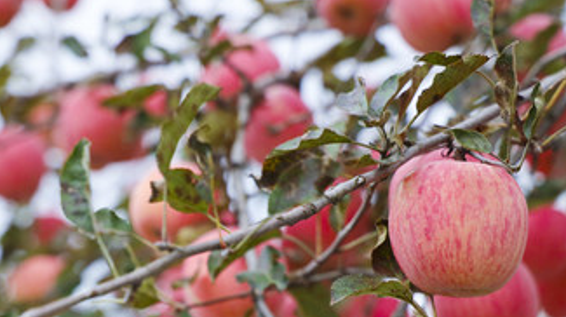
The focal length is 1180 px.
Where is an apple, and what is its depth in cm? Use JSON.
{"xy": [457, 225], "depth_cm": 61.0}
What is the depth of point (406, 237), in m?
0.624
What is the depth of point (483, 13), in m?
0.738
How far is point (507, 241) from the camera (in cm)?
61.9
